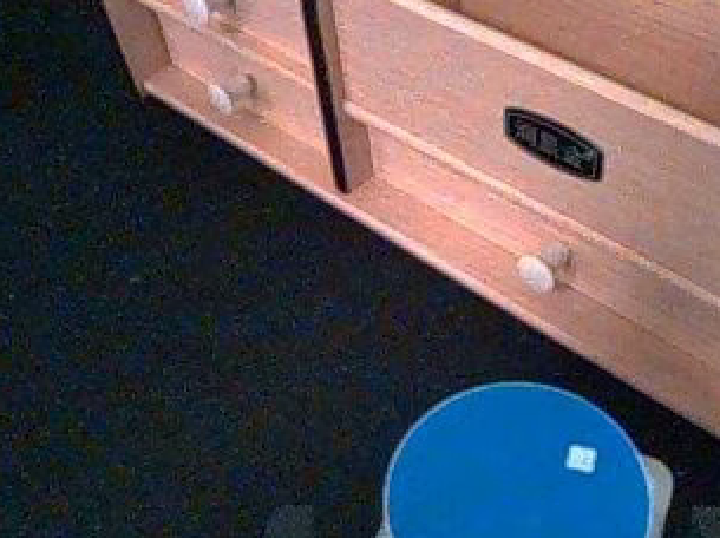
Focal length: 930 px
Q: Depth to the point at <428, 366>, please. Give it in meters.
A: Roughly 0.275 meters.
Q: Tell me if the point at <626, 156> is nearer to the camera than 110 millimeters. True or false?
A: False.
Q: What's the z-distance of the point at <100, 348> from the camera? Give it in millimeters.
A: Roughly 295 millimeters.
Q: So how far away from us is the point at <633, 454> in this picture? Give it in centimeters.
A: Roughly 18.6 centimeters.
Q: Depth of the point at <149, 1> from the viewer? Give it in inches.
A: Roughly 13.3 inches.
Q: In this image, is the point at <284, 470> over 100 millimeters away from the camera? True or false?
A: True.
